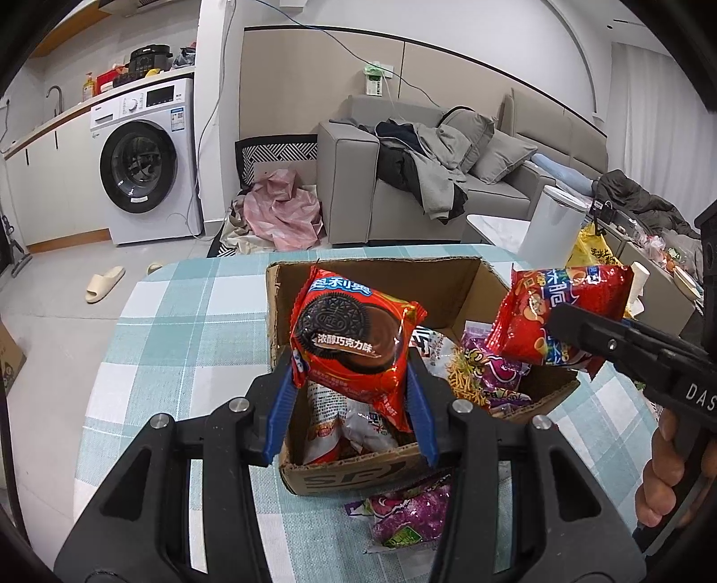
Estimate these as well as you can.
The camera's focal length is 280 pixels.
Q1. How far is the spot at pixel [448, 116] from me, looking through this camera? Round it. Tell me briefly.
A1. 1.7 m, roughly.

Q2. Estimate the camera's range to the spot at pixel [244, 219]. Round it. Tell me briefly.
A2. About 1.2 m from the camera.

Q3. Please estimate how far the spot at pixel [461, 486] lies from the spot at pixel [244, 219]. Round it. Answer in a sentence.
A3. The distance is about 1.3 m.

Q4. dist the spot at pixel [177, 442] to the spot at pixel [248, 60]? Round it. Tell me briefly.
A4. About 2.2 m.

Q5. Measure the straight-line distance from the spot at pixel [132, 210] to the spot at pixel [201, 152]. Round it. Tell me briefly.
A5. Roughly 0.6 m in a straight line.

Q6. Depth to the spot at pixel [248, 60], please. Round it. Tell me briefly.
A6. About 1.4 m from the camera.

